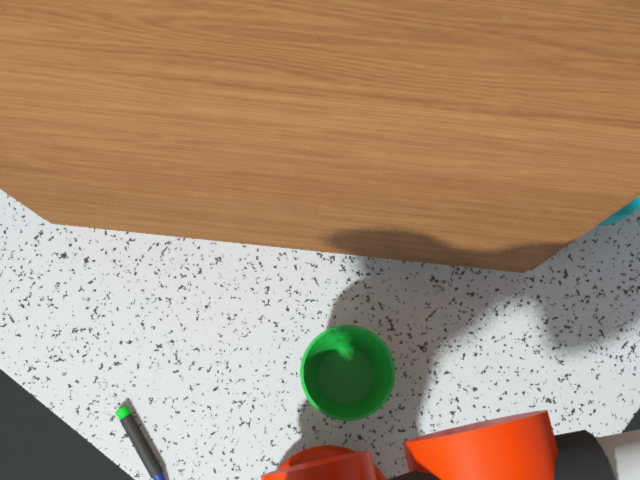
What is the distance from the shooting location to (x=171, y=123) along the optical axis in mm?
569

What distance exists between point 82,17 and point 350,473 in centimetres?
45.3

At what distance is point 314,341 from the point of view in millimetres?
870

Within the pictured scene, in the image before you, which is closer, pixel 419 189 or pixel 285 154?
pixel 285 154

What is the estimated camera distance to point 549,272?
95.9 centimetres

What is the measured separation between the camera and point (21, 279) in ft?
3.152

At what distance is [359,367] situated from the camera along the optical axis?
93.9 cm

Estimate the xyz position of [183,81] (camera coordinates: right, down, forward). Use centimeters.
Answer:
(-7.1, -8.3, 49.3)

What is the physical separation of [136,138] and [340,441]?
0.437 meters

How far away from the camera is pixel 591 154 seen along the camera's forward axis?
1.773 feet

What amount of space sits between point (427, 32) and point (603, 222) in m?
0.517

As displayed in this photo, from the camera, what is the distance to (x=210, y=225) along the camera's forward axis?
0.885 m

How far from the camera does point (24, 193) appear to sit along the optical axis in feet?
2.719

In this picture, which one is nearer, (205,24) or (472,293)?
(205,24)

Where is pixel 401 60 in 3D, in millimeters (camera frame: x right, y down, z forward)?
(43, -94, 495)

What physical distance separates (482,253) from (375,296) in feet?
0.428

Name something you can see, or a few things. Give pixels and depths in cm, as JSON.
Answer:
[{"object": "marker", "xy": [140, 443], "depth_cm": 91.7}]

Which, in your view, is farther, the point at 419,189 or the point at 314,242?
the point at 314,242
